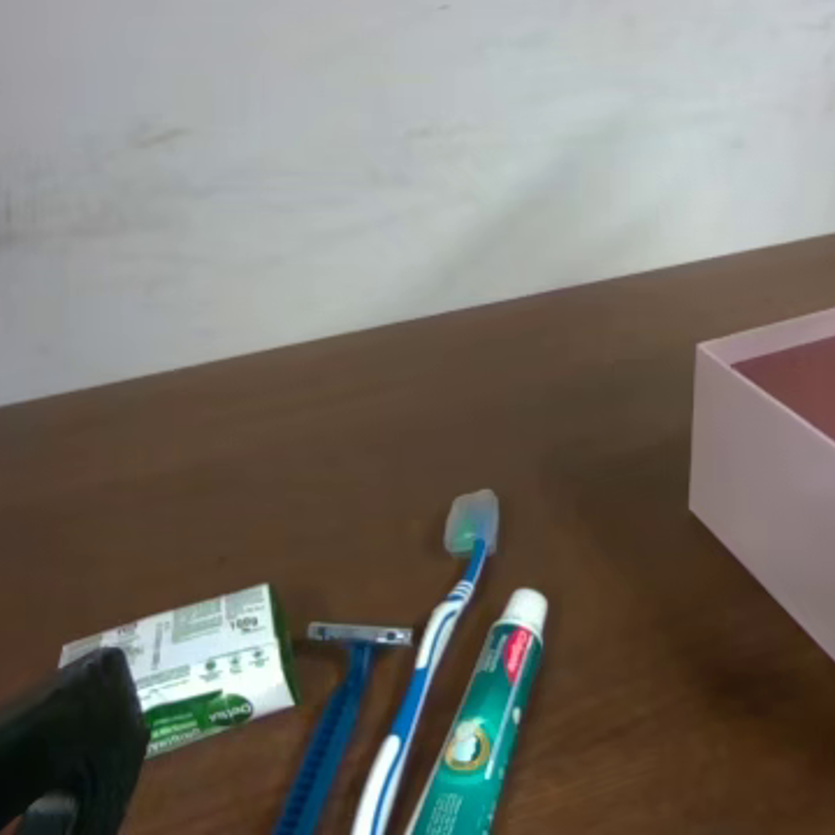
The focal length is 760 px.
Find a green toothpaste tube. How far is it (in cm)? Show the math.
Pixel: (458, 801)
Edge pixels: (460, 707), (516, 730)
Apparent size = sqrt((516 - 460)^2 + (730 - 707)^2) = 61 px
True size: about 2.1 cm
Depth = focal length * true size / apparent size = 760 * 2.1 / 61 = 26.2 cm
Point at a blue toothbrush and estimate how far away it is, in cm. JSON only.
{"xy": [474, 509], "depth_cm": 37.9}
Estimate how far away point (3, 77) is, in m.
0.470
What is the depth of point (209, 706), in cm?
28.5
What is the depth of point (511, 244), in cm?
62.4
